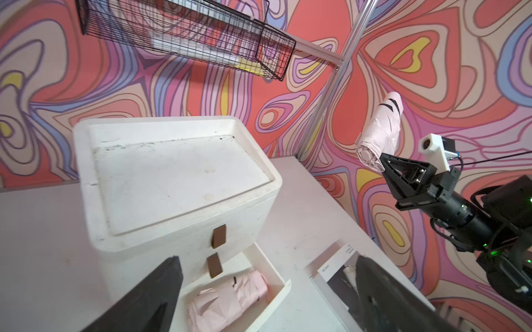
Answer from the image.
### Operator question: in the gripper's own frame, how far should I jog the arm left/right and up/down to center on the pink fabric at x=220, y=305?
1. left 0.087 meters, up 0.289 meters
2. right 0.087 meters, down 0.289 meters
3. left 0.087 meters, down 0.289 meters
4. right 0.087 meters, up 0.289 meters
3.

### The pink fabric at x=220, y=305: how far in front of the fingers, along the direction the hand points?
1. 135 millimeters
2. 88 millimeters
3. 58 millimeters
1.

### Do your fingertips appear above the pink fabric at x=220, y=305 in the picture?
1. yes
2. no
1.

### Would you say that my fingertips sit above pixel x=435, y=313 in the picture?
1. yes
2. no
1.

